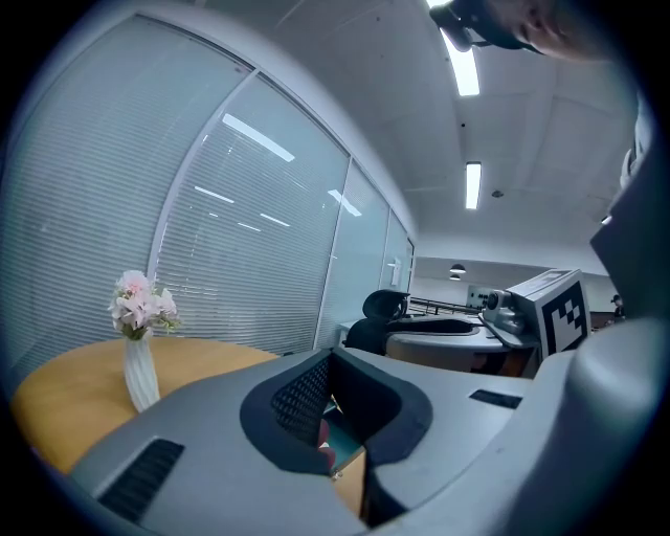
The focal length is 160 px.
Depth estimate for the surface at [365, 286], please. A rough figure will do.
Around 1.93 m.
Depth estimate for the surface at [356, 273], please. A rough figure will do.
Around 1.72 m.
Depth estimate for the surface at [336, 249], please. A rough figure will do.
Around 1.41 m.
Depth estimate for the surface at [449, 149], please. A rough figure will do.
Around 1.94 m.
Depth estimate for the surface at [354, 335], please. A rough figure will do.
Around 0.69 m.
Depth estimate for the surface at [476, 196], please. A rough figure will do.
Around 2.06 m.
